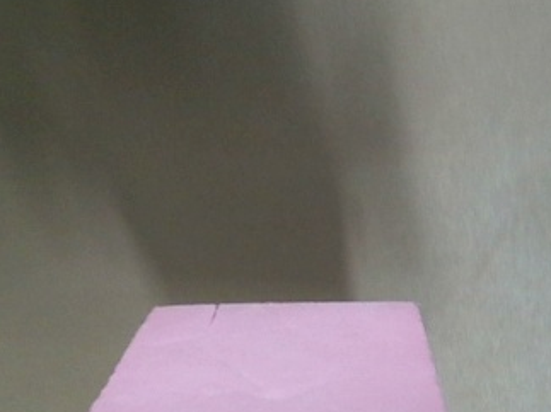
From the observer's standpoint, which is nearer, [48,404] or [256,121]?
[256,121]

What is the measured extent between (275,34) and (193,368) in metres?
0.131

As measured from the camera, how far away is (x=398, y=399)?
11.7cm

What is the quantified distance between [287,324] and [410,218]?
3.68 inches

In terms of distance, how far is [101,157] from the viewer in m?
0.243

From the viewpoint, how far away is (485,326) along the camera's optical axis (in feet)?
0.757

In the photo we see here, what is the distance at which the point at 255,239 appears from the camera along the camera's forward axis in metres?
0.239

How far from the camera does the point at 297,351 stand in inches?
5.40

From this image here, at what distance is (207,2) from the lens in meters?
0.228

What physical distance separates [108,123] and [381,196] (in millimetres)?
100

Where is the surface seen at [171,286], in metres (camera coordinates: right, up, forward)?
(-0.038, -0.030, 0.246)

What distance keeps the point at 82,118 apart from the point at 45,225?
4.3 cm

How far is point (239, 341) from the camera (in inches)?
5.64

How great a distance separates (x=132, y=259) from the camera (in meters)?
0.247

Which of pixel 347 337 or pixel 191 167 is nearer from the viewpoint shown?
pixel 347 337

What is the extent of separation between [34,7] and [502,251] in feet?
0.601

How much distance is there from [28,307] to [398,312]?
0.527 ft

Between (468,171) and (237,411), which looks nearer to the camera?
(237,411)

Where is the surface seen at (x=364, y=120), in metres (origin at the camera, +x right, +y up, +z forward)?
(0.031, 0.029, 0.226)

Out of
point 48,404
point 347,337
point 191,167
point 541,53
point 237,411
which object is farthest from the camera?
point 48,404

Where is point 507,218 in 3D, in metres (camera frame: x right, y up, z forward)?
(0.081, -0.004, 0.224)

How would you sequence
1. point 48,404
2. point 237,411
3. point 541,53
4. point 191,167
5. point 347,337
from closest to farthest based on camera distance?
point 237,411, point 347,337, point 541,53, point 191,167, point 48,404

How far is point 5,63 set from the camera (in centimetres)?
24.3
